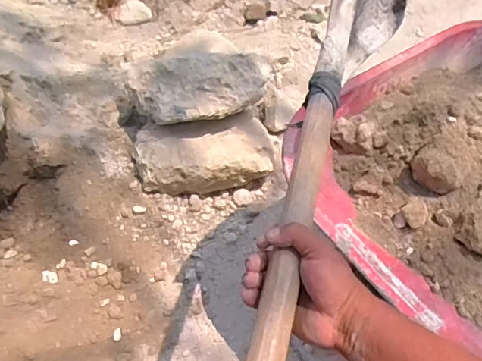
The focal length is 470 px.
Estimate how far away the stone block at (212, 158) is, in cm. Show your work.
Edges: (135, 164), (272, 145)
Physical size ≈ 40.9 cm
Size in the image = √((272 - 135)² + (164 - 145)²) = 138 px
Distance = focal length × physical size / size in the image = 470 × 40.9 / 138 = 139.3 cm
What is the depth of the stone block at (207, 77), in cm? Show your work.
Edges: (134, 105), (267, 60)
Physical size ≈ 38.7 cm
Size in the image = √((267 - 134)² + (105 - 60)²) = 140 px
Distance = focal length × physical size / size in the image = 470 × 38.7 / 140 = 129.9 cm
